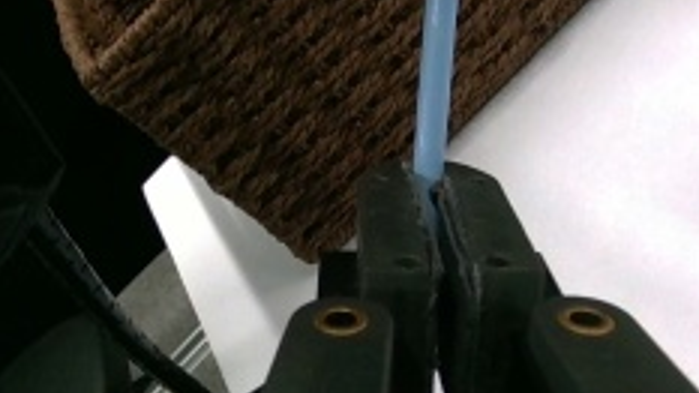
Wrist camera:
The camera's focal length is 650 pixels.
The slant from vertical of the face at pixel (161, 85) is 5°.
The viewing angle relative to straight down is 52°.
